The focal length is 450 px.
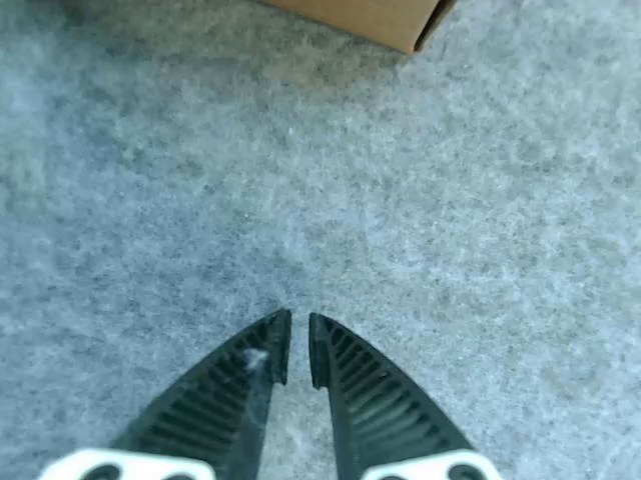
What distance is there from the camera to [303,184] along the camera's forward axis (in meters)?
0.137

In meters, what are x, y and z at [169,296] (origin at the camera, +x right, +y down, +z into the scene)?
(-0.047, 0.016, 0.129)

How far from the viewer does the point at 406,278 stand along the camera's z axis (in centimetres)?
13.8

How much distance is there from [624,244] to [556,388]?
5.2 centimetres

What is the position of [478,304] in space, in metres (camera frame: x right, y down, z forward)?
(0.045, 0.020, 0.140)

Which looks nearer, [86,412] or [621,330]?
[86,412]

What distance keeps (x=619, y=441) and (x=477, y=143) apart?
0.339 feet

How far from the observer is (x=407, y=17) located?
130mm

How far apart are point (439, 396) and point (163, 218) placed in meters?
0.097

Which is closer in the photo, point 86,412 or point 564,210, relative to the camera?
point 86,412

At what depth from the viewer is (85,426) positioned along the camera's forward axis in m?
0.123

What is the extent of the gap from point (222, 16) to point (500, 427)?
0.497 ft

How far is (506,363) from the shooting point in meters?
0.139

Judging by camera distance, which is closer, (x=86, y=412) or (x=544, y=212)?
(x=86, y=412)

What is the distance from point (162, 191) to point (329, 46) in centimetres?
6.8

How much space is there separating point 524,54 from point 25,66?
0.154 meters

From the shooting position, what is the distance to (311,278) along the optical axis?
13.4 cm

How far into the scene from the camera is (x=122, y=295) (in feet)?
0.420

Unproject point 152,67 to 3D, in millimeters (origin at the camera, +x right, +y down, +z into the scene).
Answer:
(-54, -52, 136)

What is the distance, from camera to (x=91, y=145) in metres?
0.131

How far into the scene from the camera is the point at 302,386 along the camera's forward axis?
13.0cm
